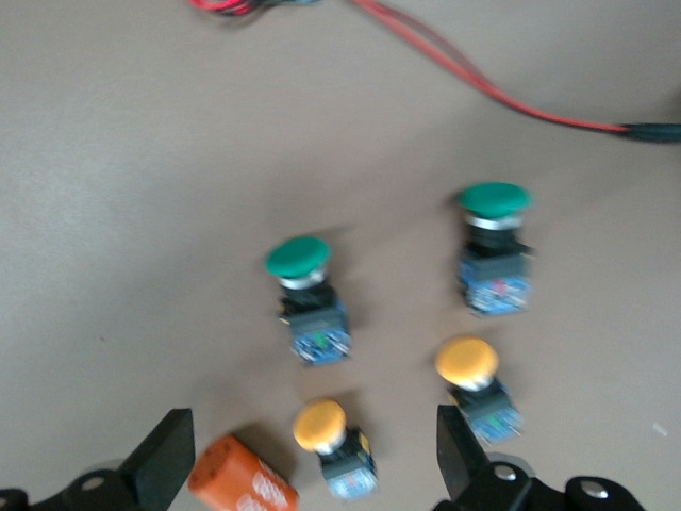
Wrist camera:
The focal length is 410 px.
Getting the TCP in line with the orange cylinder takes 2.8 inches left and 4.2 inches down.
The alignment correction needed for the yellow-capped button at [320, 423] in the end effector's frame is 0.3 inches left and 2.6 inches down.
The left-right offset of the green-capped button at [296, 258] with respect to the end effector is 0.7 inches left.
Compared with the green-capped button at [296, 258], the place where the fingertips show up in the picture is lower.
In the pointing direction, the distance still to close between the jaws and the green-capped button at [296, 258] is 3.2 inches.
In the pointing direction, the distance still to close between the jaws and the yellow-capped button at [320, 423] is 5.0 inches.
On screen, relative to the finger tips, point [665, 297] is higher.
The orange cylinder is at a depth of 11.6 inches.
